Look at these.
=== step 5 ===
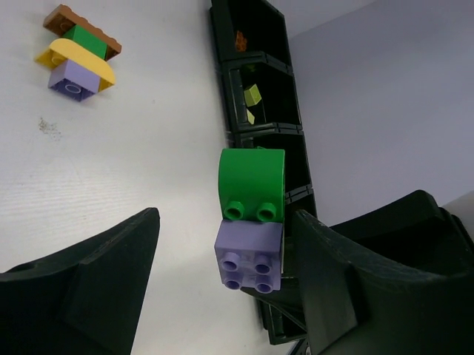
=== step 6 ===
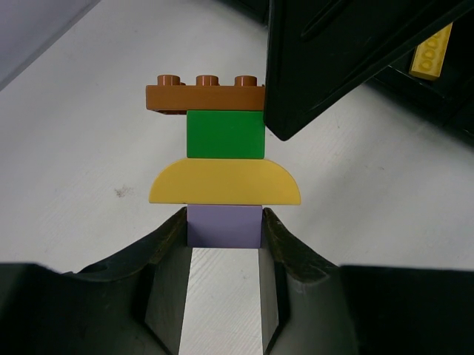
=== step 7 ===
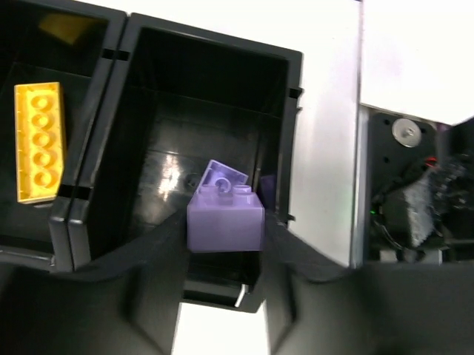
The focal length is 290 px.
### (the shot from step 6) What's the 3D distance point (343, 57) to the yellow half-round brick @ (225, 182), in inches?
2.4 in

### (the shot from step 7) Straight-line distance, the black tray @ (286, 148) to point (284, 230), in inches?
3.1 in

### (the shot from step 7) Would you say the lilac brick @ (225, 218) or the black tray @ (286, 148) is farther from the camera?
the black tray

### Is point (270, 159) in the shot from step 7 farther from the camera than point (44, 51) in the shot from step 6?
no

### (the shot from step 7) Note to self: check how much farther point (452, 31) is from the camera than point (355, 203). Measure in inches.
2.7 in

